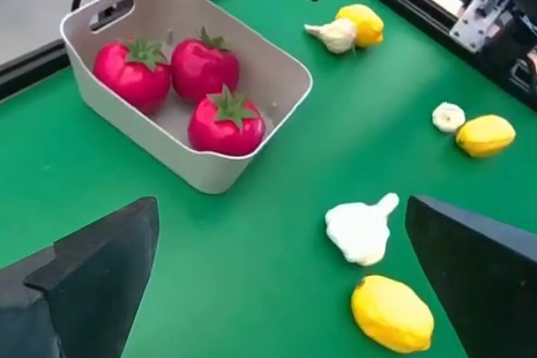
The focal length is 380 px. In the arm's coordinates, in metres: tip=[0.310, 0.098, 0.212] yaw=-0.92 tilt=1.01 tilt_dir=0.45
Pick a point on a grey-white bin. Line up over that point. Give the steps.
Grey-white bin: at (165, 19)
Where the gripper would land: (174, 343)
Gap right in the image ~ -0.051 m
Gap up in the image ~ 0.306 m
Image right, in the arm's axes = (cos(yaw), sin(yaw)) = (cos(-0.92), sin(-0.92)) = (0.606, -0.796)
Image up, in the arm's axes = (-sin(yaw), cos(yaw)) = (0.796, 0.606)
Move = gap right * image right + gap up * image up = -0.051 * (0.606, -0.796) + 0.306 * (0.796, 0.606) = (0.213, 0.226) m
Goal = tip + move = (0.310, 0.098) + (0.213, 0.226) = (0.523, 0.324) m
Distance to move = sqrt(0.213**2 + 0.226**2) = 0.311 m
Lined up before the move (within 0.02 m)? 0.311 >= 0.02, so no
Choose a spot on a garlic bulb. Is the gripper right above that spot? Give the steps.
Garlic bulb: at (337, 34)
Where the gripper would land: (174, 343)
Gap right in the image ~ 0.163 m
Gap up in the image ~ 0.365 m
Image right, in the arm's axes = (cos(yaw), sin(yaw)) = (cos(-0.92), sin(-0.92)) = (0.606, -0.796)
Image up, in the arm's axes = (-sin(yaw), cos(yaw)) = (0.796, 0.606)
Move = gap right * image right + gap up * image up = 0.163 * (0.606, -0.796) + 0.365 * (0.796, 0.606) = (0.389, 0.091) m
Goal = tip + move = (0.310, 0.098) + (0.389, 0.091) = (0.699, 0.189) m
Distance to move = sqrt(0.389**2 + 0.091**2) = 0.400 m
Lined up (within 0.02 m)? 0.400 >= 0.02, so no
